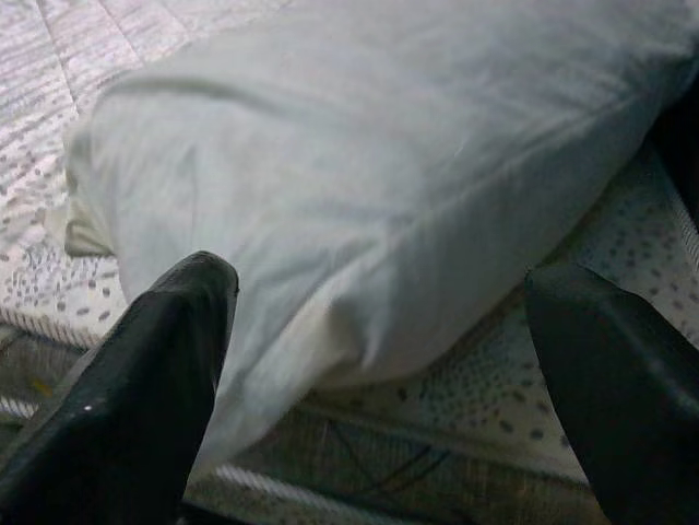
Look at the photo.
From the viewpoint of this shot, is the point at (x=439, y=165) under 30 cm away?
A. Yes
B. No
A
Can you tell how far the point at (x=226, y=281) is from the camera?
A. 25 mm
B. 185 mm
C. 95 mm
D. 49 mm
C
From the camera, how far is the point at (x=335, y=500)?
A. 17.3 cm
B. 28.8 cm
B
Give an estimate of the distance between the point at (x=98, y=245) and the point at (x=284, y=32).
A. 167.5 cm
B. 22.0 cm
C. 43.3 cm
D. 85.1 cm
B
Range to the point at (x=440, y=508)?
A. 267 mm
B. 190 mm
A
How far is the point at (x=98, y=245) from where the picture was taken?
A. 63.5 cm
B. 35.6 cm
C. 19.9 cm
B
